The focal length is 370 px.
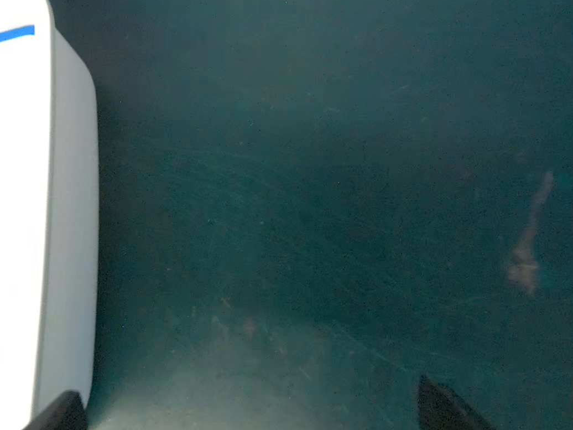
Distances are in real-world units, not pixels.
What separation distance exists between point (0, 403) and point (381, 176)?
0.781 feet

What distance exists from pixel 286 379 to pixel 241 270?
57 millimetres

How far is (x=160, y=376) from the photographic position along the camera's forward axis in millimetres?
195

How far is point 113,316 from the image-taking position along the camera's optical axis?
202 millimetres

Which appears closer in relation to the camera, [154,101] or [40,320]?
[40,320]

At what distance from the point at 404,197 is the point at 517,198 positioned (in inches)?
2.18

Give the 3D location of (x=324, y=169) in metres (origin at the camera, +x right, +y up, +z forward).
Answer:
(0.020, 0.025, 0.216)

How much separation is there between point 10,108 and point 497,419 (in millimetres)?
315

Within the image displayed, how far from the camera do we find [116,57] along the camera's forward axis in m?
0.24

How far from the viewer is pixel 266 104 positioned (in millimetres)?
225

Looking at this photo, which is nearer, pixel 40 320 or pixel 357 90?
pixel 40 320

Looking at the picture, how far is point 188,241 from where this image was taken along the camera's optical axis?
209mm

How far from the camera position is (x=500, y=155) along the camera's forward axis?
21.3 cm

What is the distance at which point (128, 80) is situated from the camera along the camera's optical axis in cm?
23.2

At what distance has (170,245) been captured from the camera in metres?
0.21

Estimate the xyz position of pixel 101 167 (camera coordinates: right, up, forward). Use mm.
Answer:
(-117, 28, 220)

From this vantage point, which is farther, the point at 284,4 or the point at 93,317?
the point at 284,4
